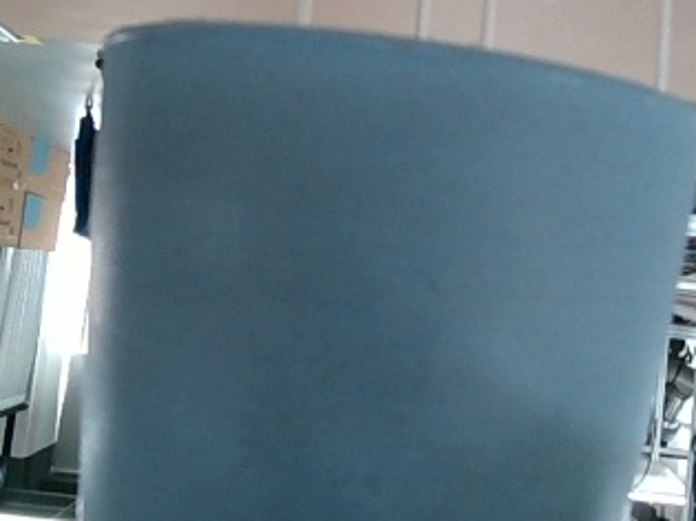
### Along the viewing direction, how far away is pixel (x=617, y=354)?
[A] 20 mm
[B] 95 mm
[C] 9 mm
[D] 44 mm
[B]

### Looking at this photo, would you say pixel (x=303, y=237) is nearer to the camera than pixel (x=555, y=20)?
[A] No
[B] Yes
[B]

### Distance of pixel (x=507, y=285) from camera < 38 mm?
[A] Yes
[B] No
[B]

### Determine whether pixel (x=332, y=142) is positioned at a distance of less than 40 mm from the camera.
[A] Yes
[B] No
[B]

